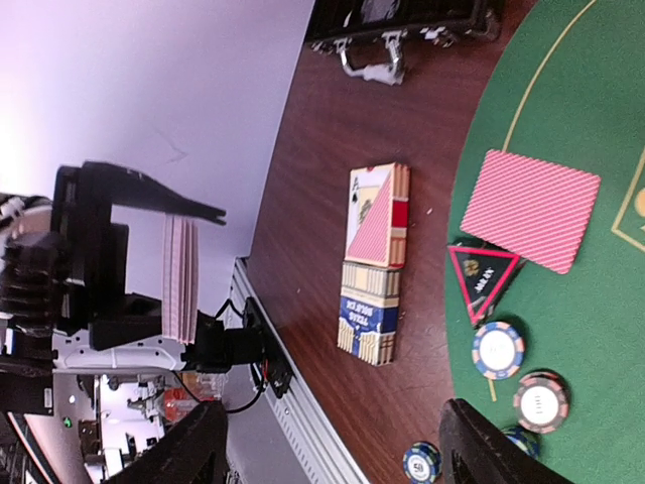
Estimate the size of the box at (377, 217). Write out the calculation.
Real size ~ 9.1 cm
Edges: (374, 265), (381, 165)
Apparent size = sqrt((381 - 374)**2 + (265 - 165)**2) = 100 px
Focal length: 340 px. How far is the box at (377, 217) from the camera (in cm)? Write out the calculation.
Distance = focal length * real size / apparent size = 340 * 9.1 / 100 = 30.9 cm
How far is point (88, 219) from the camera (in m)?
0.154
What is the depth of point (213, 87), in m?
0.519
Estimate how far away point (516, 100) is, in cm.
20.5
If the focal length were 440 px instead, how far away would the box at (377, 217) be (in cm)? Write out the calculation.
Distance = focal length * real size / apparent size = 440 * 9.1 / 100 = 40.0 cm
